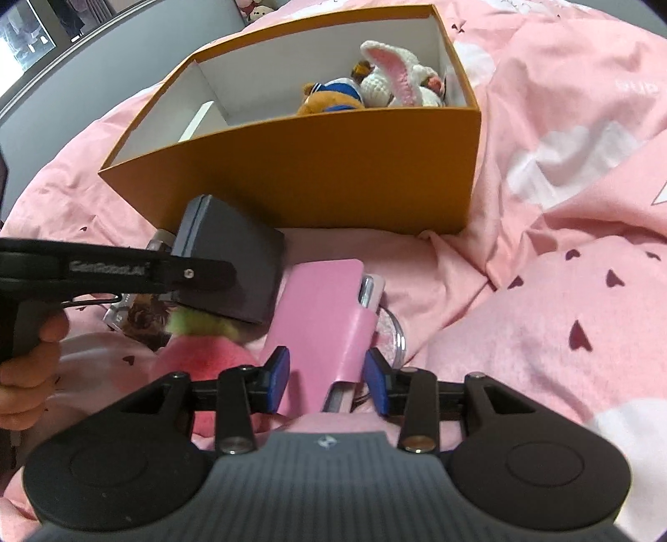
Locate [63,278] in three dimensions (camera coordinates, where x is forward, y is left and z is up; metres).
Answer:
(0.091, 0.106, 0.001)

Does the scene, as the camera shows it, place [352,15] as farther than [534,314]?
Yes

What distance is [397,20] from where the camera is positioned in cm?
23.1

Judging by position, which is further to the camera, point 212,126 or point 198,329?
point 212,126

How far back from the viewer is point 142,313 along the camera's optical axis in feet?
0.79

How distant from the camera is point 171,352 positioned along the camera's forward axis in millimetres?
181

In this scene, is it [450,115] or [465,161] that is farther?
[465,161]

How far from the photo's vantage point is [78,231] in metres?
0.26

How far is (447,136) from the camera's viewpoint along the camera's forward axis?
0.14m

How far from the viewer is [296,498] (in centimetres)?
4.1

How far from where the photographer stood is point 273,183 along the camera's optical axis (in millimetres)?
203

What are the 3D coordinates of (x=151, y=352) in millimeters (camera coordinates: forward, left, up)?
(223, 146, -59)

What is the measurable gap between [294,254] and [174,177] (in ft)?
0.37

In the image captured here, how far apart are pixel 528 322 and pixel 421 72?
0.23 meters

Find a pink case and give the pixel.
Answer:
(321,312)

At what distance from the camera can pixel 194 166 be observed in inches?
7.68

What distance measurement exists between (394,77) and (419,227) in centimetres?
11.9

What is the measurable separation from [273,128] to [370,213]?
9.3 centimetres
